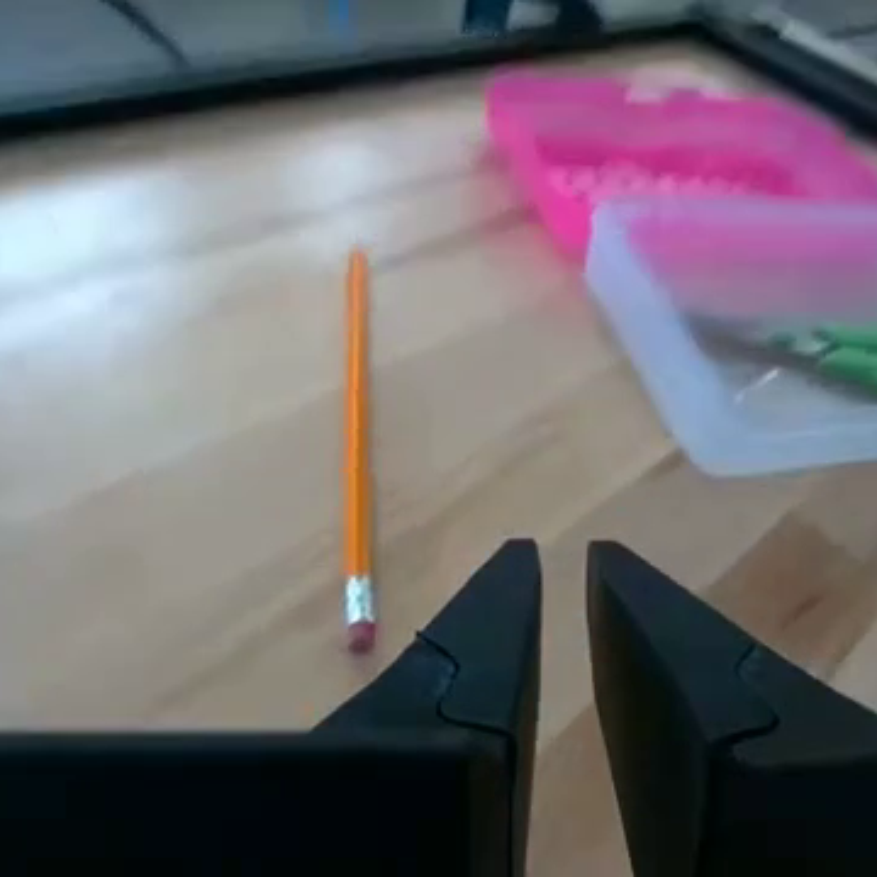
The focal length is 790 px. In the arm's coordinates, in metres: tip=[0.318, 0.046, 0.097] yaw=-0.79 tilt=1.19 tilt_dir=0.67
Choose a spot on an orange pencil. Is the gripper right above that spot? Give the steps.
Orange pencil: pixel (354, 439)
Spot straight below the gripper: (421, 851)
Error right in the picture ≈ -0.033 m
Error up in the picture ≈ 0.120 m
Picture right, in the arm's axes = (cos(yaw), sin(yaw)) = (cos(-0.79), sin(-0.79)) = (0.704, -0.710)
Picture up, in the arm's axes = (-sin(yaw), cos(yaw)) = (0.710, 0.704)
Move = error right · picture right + error up · picture up = -0.033 · (0.704, -0.710) + 0.120 · (0.710, 0.704) = (0.062, 0.108) m
Goal = tip + move = (0.318, 0.046) + (0.062, 0.108) = (0.380, 0.154) m
Distance to move = √(0.062² + 0.108²) = 0.125 m
Lined up (within 0.02 m)? 0.125 ≥ 0.02, so no
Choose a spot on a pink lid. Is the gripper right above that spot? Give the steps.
Pink lid: pixel (663, 147)
Spot straight below the gripper: (421, 851)
Error right in the picture ≈ 0.111 m
Error up in the picture ≈ 0.401 m
Picture right, in the arm's axes = (cos(yaw), sin(yaw)) = (cos(-0.79), sin(-0.79)) = (0.704, -0.710)
Picture up, in the arm's axes = (-sin(yaw), cos(yaw)) = (0.710, 0.704)
Move = error right · picture right + error up · picture up = 0.111 · (0.704, -0.710) + 0.401 · (0.710, 0.704) = (0.363, 0.203) m
Goal = tip + move = (0.318, 0.046) + (0.363, 0.203) = (0.681, 0.249) m
Distance to move = √(0.363² + 0.203²) = 0.416 m
Lined up (within 0.02 m)? 0.416 ≥ 0.02, so no
